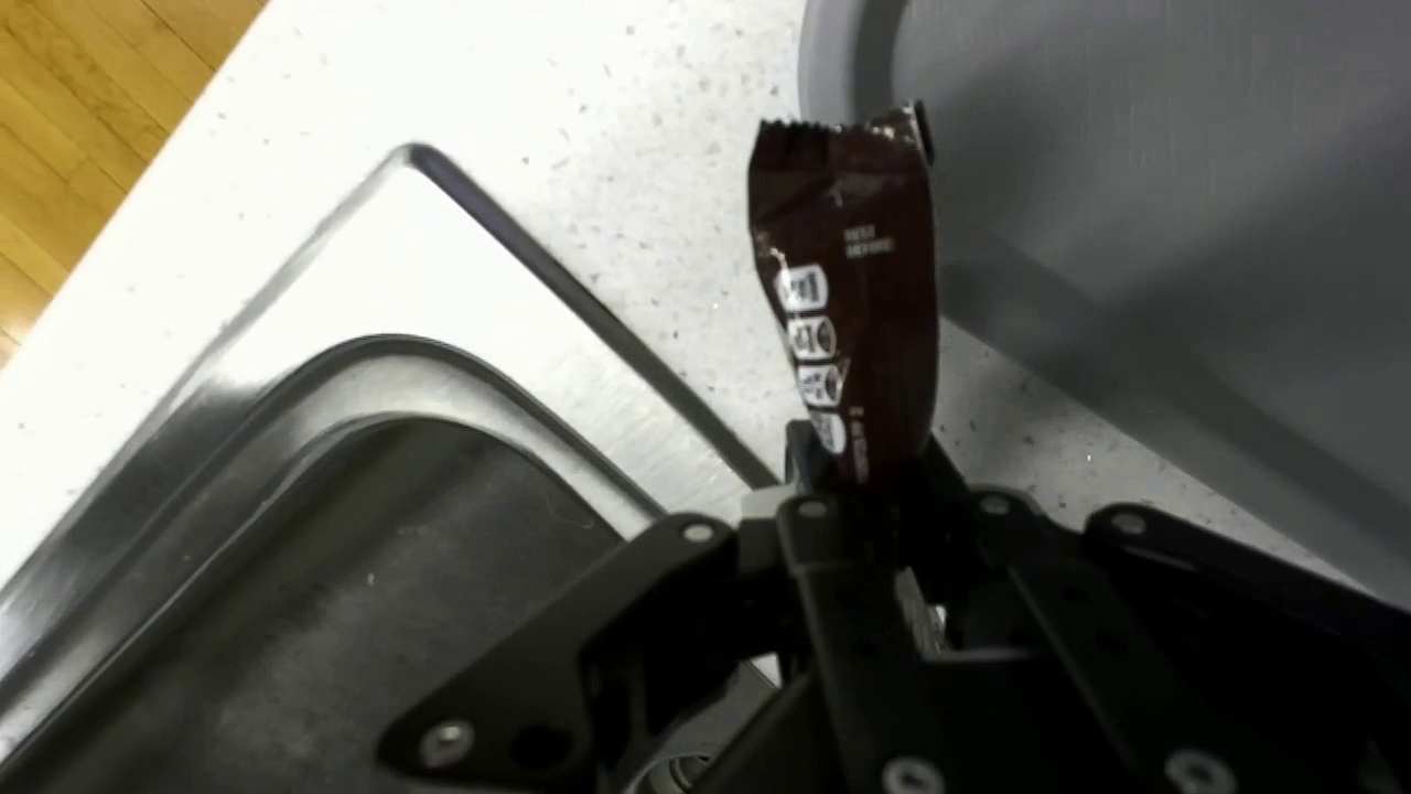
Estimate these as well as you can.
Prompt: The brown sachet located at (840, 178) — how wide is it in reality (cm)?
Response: 2.6cm

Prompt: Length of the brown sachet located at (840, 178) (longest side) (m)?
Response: 0.059m

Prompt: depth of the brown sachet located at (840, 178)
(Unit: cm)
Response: 12.0cm

